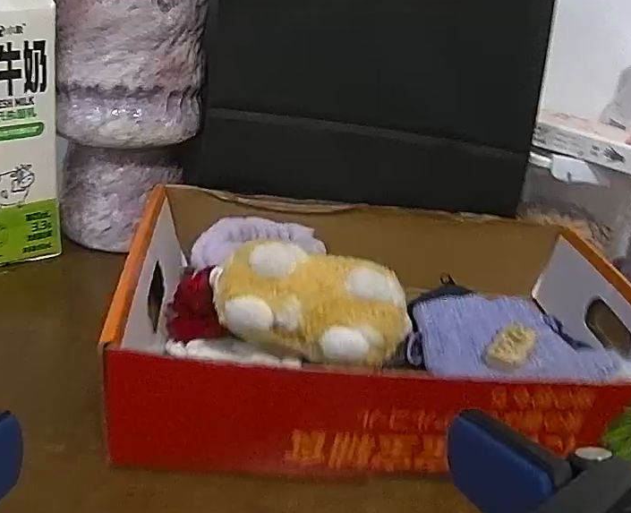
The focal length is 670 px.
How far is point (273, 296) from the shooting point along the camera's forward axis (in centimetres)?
33.3

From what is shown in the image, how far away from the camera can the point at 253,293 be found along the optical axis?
13.10 inches

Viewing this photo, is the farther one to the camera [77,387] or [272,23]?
[272,23]

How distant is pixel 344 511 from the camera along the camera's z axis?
306mm

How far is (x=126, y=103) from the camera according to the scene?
1.526ft

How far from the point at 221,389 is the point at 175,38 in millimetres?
288

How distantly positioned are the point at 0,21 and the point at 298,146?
236 mm

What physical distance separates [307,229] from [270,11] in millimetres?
162

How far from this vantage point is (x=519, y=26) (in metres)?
0.46

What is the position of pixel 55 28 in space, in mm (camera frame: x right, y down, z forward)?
(-191, -172, 452)

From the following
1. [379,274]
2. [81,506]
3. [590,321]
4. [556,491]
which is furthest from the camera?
[590,321]

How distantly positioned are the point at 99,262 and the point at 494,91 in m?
0.33

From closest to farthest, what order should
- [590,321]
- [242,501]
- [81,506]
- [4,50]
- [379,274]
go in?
[81,506] → [242,501] → [379,274] → [4,50] → [590,321]

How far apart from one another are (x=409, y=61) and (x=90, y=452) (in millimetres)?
344

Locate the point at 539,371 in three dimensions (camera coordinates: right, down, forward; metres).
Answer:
(0.133, 0.067, 0.378)

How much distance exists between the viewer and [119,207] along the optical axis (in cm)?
51.0

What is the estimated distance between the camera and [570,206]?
0.54 m

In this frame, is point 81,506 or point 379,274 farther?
point 379,274

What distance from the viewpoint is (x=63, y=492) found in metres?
0.28

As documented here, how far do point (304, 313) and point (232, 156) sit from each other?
7.95 inches

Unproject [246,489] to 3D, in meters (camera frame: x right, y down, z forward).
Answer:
(-0.032, 0.113, 0.310)

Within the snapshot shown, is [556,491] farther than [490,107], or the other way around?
[490,107]

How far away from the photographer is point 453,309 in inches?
17.14
